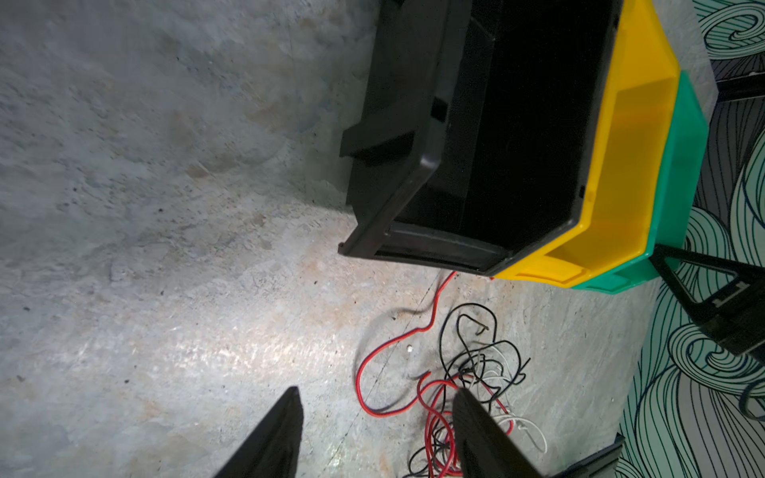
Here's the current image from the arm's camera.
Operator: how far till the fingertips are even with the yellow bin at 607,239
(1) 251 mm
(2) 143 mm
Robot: (2) 143 mm
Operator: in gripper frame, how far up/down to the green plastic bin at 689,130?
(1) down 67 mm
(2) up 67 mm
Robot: (2) up 67 mm
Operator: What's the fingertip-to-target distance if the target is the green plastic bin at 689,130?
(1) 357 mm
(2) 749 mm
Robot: (1) 357 mm
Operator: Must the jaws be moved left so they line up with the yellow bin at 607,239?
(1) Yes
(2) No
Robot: (2) No
